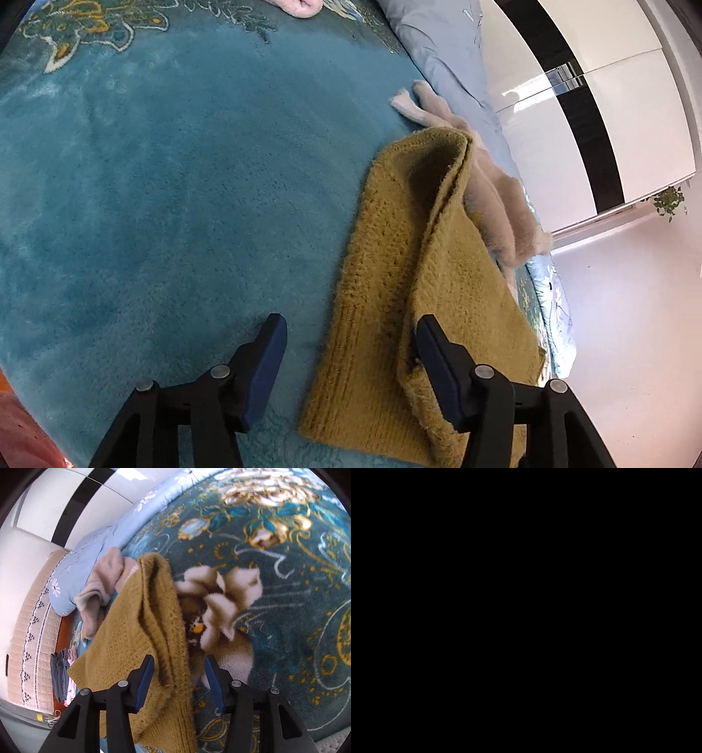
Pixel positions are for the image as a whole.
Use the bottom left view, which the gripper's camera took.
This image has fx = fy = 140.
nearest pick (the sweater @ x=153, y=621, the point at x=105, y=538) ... the sweater @ x=153, y=621
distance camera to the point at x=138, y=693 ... 71 mm
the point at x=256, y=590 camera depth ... 112 mm
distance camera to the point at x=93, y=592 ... 289 mm
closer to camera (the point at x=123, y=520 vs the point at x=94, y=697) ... the point at x=94, y=697
